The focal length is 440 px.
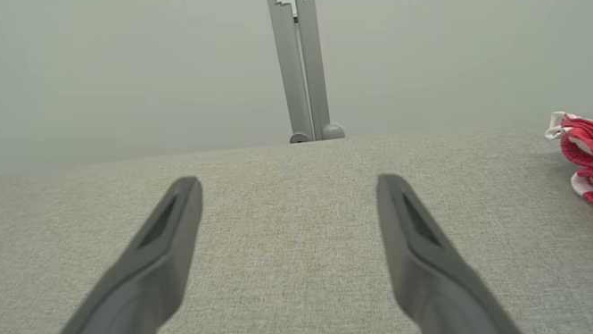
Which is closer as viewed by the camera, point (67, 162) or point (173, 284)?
point (173, 284)

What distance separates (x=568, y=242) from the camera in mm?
284

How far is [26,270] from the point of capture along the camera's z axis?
0.333 metres

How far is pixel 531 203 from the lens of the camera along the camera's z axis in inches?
12.63

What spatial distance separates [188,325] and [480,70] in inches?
20.55

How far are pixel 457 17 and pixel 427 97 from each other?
11.4 cm

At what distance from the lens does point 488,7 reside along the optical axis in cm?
57.5

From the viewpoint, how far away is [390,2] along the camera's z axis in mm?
584

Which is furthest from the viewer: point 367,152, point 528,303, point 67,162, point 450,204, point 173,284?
point 67,162

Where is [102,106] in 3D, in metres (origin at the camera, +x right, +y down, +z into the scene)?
(-0.322, -0.099, 0.705)

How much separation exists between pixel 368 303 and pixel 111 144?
23.83 inches

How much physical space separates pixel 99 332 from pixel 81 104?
73.2cm

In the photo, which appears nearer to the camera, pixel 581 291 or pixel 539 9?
pixel 581 291

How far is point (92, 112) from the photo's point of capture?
712 millimetres

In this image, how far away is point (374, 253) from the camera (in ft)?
0.963

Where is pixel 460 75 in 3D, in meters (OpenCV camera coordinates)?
(0.226, -0.126, 0.615)

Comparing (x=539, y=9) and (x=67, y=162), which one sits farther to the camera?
(x=67, y=162)

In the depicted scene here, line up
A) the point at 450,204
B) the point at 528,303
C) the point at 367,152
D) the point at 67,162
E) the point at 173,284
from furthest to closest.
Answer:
the point at 67,162 > the point at 367,152 > the point at 450,204 > the point at 528,303 > the point at 173,284

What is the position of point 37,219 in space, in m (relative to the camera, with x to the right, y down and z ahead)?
(-0.246, 0.050, 0.401)

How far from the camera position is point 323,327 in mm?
250

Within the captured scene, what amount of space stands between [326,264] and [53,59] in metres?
0.617

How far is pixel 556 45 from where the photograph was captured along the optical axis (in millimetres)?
590

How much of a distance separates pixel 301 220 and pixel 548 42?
18.19 inches
